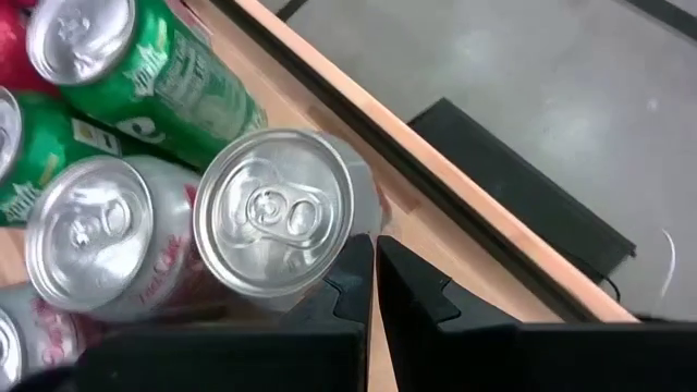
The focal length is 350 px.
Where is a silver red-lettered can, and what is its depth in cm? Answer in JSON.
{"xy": [47, 335], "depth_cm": 12.7}
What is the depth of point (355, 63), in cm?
140.9
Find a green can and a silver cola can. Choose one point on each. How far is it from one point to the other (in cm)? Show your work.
Green can: at (132, 64), depth ≈ 14.4 cm
Silver cola can: at (289, 199), depth ≈ 11.4 cm
Difference across the image ≈ 8.9 cm
Depth difference = 14.4 - 11.4 = 3.0 cm
Straight-line distance = √(difference across the image² + depth difference²) = √(8.9² + 3.0²) = 9.4 cm
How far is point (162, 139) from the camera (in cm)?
18.2
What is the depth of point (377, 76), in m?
1.374
